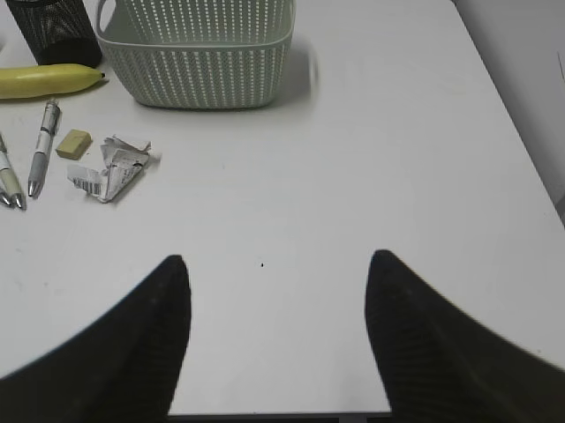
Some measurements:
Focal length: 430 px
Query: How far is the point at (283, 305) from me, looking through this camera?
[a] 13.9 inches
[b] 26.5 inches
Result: [a]
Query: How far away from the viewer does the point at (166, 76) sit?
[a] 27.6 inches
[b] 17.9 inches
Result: [b]
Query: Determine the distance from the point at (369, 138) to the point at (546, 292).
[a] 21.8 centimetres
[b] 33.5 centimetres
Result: [a]
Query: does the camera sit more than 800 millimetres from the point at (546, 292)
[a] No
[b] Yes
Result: [a]
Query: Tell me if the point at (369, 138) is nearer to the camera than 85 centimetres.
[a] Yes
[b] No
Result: [a]
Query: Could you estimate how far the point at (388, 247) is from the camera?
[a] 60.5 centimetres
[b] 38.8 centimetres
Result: [b]
